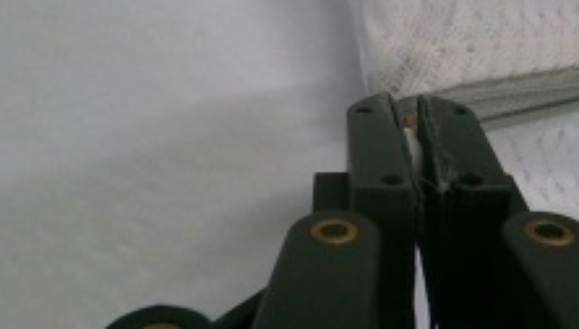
What is the depth value of the surface at (48,173) (inches)? Roughly is fine. Reply in plain English.
Depth: 5 in.
Report the depth value at the surface at (296,150). Report lengths in inches. Roughly is fine. Reply in plain English.
Its depth is about 6 in.
Which of these two is further from the camera: the surface at (572,184), the surface at (95,171)? Reply in plain English.
The surface at (572,184) is farther.
From where this photo was taken, how far away is the surface at (74,171) (inches)? Roughly is fine. Reply in plain English.
Estimated at 5 in.
The surface at (48,173) from the surface at (296,150), distance (inches)? Roughly is fine. Reply in plain English.
It comes to 2 in.
camera to the surface at (157,147) longer than camera to the surface at (481,207)?
Yes.
